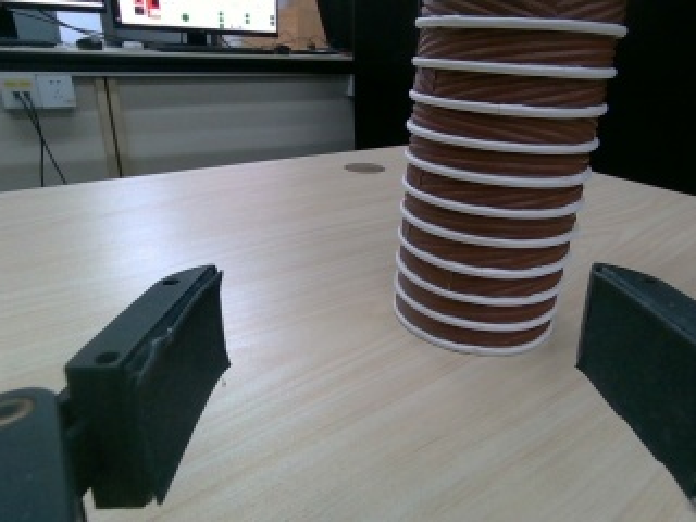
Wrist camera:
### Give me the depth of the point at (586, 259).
33.6 centimetres.

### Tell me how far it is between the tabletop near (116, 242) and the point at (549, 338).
29.0 centimetres.

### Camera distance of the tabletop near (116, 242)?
33.7 centimetres.

